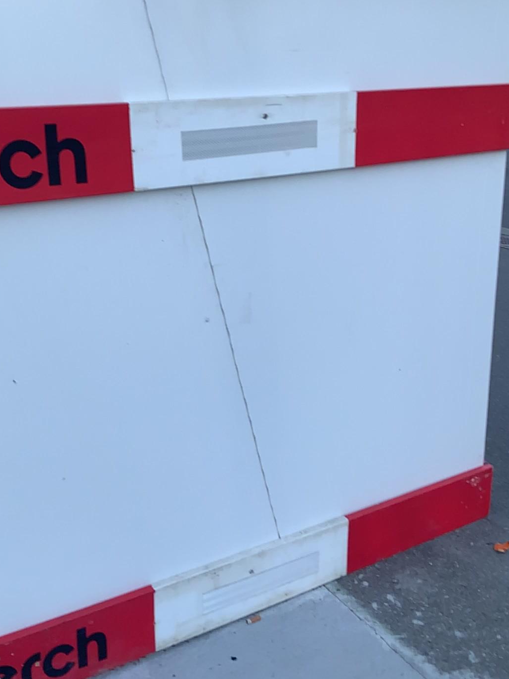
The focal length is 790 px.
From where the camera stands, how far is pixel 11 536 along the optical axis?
55.4 inches

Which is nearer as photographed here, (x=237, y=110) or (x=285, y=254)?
(x=237, y=110)

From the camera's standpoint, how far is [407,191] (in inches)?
66.0

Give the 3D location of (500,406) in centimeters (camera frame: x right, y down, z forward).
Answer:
(87, 24, 285)

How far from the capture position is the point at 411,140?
164 cm

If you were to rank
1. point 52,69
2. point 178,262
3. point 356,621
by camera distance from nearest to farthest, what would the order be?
point 52,69, point 178,262, point 356,621

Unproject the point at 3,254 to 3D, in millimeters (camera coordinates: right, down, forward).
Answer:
(-405, -137, 1254)

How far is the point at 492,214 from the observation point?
1843 mm

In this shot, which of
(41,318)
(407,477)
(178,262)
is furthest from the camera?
(407,477)

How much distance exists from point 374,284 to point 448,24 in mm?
565

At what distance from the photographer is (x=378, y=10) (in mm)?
1521

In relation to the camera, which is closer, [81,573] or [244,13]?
[244,13]

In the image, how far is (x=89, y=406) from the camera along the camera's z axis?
142 cm

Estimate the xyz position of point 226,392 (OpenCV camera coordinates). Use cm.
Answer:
(-6, 10, 158)

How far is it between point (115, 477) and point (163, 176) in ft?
1.87

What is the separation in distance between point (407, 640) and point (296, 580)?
0.85 feet

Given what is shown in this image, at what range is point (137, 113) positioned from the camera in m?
1.30

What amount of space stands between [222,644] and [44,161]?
106cm

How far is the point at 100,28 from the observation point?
1234 millimetres

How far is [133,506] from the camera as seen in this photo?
1.53m

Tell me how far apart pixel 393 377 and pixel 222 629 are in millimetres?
663

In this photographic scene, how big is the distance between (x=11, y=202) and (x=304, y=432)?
812 mm

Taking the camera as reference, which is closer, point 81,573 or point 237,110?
point 237,110
